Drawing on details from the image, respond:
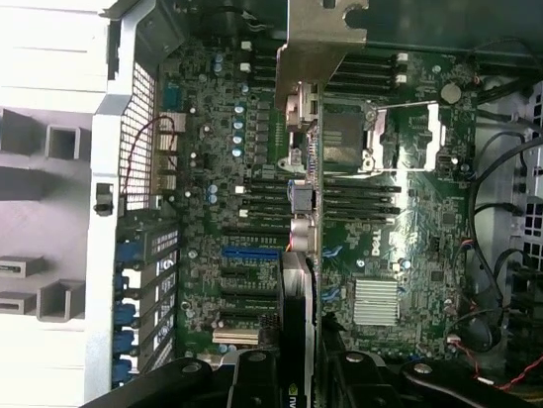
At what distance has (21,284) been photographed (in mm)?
394

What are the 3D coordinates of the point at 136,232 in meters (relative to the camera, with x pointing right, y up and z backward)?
(-0.094, -0.020, -0.273)

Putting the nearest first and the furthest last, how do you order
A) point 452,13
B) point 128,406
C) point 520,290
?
point 128,406, point 452,13, point 520,290

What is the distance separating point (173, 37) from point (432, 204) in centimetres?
28.1

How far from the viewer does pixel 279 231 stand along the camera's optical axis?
0.380 meters

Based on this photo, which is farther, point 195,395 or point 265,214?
point 265,214

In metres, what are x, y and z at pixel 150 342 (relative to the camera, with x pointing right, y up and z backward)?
(-0.094, -0.107, -0.302)

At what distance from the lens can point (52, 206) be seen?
39.6 centimetres

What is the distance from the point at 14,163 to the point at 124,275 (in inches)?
8.50

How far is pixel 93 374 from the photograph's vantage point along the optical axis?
233 mm

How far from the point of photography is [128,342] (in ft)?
0.868

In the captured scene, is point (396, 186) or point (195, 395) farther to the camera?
point (396, 186)

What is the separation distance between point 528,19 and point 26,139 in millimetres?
463

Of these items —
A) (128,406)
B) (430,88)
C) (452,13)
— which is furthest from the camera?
(430,88)

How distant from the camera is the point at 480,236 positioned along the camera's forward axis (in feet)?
1.297

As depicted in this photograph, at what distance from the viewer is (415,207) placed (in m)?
0.382

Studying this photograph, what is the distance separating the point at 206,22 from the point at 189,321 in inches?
11.03

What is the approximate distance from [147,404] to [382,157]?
1.069 ft

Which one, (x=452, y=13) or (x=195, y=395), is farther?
(x=452, y=13)

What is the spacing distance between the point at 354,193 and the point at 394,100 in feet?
0.323

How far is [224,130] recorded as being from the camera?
0.378 metres

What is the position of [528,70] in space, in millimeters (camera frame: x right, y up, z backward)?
(262, 136, -388)

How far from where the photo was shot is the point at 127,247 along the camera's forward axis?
0.860 ft
